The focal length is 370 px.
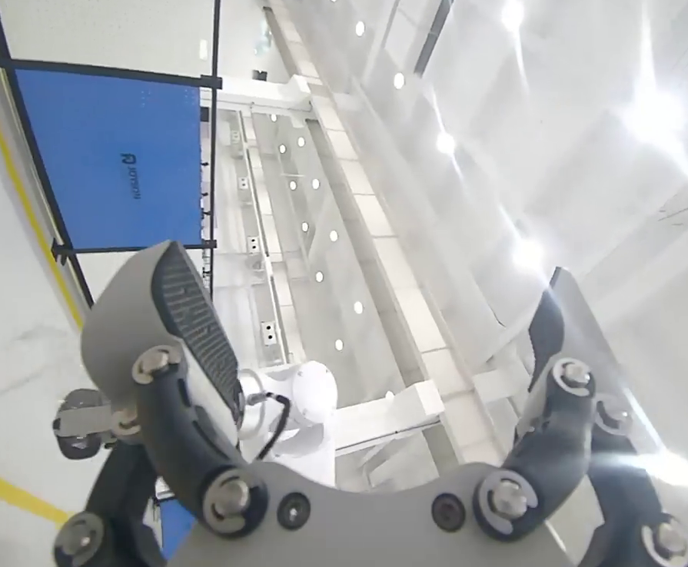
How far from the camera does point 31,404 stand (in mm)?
2362

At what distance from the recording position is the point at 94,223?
2730 millimetres

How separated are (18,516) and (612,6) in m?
7.855

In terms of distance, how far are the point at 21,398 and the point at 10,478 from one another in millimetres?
429

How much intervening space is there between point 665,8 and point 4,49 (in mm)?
6629

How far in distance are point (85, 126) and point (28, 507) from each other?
2239mm

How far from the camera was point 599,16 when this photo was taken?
4.525 metres

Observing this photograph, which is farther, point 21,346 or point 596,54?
point 596,54

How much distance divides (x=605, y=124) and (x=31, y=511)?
23.731ft

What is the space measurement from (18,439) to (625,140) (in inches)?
275.75

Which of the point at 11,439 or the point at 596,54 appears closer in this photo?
the point at 11,439

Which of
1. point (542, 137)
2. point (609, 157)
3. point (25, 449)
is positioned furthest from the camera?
point (542, 137)

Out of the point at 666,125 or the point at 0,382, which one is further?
the point at 666,125

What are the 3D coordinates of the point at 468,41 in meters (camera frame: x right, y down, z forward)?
(2.339, -4.592, 6.394)

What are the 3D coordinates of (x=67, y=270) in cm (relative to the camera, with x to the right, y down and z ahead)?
(-220.7, -10.7, 301.1)

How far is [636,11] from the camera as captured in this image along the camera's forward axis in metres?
4.121

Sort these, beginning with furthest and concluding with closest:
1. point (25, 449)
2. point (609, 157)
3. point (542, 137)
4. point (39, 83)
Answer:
point (542, 137), point (609, 157), point (25, 449), point (39, 83)

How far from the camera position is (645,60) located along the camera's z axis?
4.211 meters

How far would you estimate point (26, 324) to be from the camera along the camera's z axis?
233.0cm

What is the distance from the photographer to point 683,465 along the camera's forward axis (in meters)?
4.865

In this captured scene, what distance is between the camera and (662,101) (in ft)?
13.802

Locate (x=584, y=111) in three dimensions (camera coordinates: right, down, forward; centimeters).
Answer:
(361.2, -259.3, 500.7)

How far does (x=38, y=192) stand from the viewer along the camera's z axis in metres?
2.445
